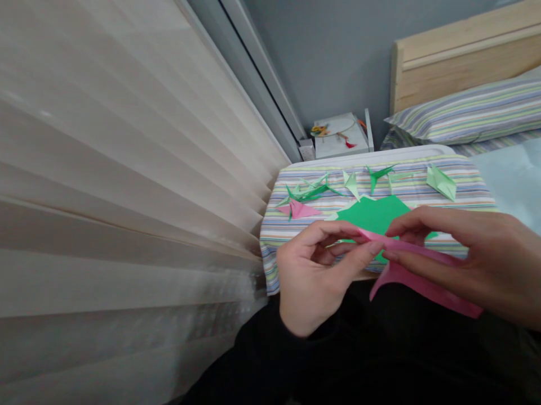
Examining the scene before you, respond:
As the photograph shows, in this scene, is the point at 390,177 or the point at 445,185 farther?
the point at 390,177

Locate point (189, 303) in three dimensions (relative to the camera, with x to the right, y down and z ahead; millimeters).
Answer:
(-123, 215, 327)

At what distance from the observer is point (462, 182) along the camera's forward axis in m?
0.29

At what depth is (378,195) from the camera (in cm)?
37.2

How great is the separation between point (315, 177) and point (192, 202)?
31.8 centimetres

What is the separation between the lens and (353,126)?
2.783 ft

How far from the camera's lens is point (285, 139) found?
86.3cm

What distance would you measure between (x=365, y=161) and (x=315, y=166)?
15.2cm

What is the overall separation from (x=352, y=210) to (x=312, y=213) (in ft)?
0.31

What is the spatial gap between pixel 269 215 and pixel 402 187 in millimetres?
341

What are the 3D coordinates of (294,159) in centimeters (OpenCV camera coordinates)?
(11.8, -29.1, 90.5)

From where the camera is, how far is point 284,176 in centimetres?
56.2

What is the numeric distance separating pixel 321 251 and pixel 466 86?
133.6 centimetres

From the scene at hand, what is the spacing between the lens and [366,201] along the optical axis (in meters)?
0.37

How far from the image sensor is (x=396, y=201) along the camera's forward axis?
1.111 feet

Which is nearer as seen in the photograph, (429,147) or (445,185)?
(445,185)

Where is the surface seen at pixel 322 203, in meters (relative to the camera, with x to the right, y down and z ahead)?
(0.124, 0.004, 0.422)

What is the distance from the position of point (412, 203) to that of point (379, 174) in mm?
123

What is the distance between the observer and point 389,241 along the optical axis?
132 mm

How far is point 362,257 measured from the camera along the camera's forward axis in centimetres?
12.7
